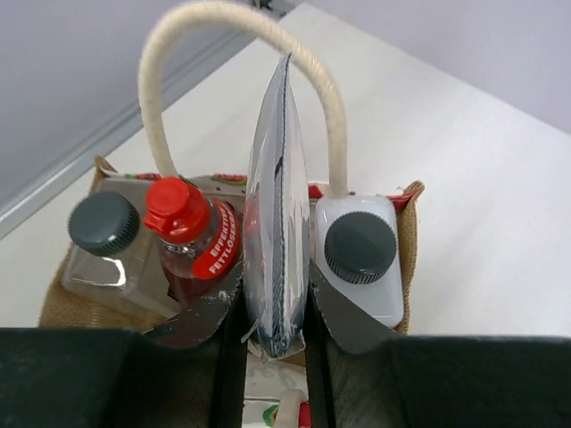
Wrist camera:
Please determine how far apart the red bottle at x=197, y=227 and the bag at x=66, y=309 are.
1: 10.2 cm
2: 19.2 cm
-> 1
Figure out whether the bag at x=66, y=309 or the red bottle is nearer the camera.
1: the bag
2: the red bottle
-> 2
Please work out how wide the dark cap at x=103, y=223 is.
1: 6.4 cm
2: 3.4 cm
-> 2
